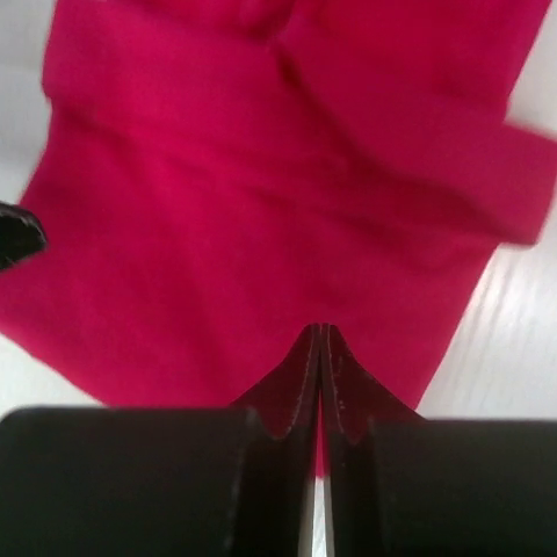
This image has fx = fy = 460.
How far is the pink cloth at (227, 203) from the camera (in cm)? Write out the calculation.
Actual span ≈ 25.9 cm
Edge pixels: (22, 203), (549, 203)
Apparent span = 549 - 22 = 527 px
Depth = focal length * actual span / apparent span = 460 * 25.9 / 527 = 22.6 cm
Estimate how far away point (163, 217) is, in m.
0.232
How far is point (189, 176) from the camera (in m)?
0.229
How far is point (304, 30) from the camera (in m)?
0.209
